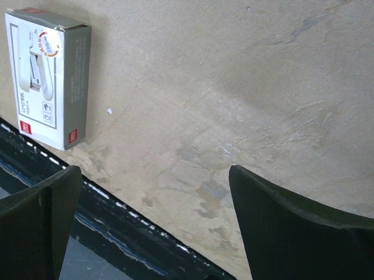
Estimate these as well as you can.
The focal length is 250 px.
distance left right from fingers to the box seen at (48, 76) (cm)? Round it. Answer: Left 8 centimeters
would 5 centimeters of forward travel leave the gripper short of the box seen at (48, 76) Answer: Yes
